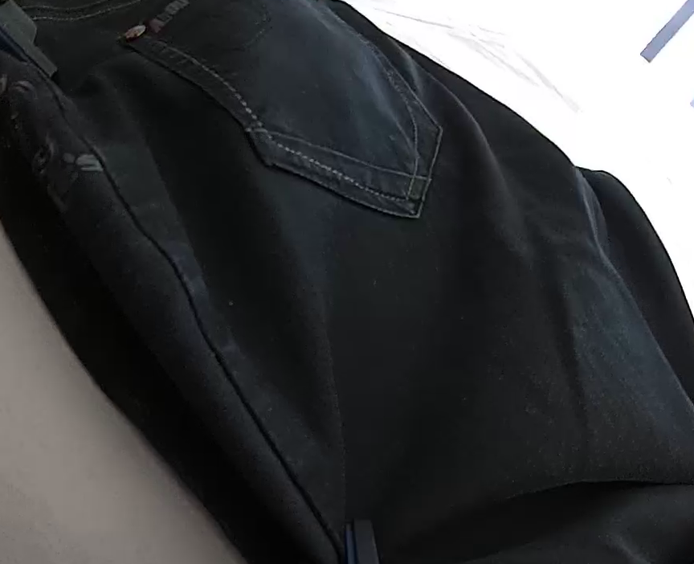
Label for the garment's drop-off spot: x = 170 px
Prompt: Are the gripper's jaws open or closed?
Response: The gripper's jaws are open.

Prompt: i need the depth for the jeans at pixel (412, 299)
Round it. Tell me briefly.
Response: Looks like 6 inches.

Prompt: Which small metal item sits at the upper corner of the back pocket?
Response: A small round rivet is on the upper corner of the back pocket.

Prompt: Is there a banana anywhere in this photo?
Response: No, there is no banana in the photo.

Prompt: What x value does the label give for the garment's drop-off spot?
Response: 170 px

